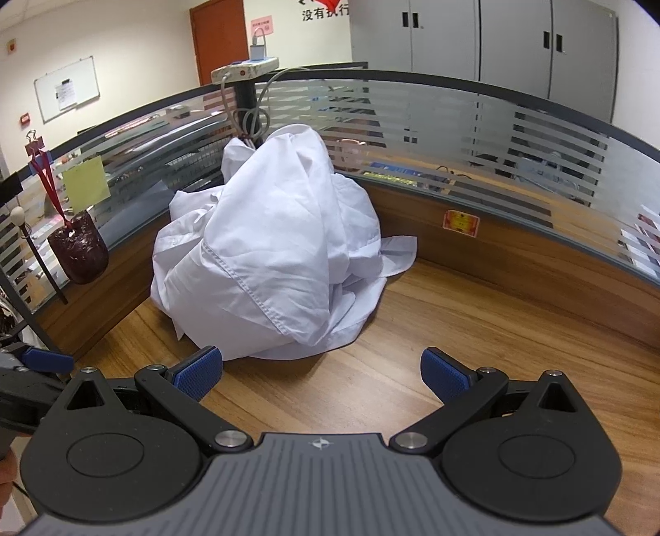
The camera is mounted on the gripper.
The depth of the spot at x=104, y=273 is 39.7 cm.
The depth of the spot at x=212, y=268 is 36.3 cm.
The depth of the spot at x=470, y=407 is 6.8 cm.
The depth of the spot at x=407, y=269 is 51.0 cm.
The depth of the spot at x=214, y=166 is 56.2 cm.
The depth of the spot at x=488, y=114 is 33.0 cm.
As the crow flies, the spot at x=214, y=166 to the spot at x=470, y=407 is 62.6 cm.
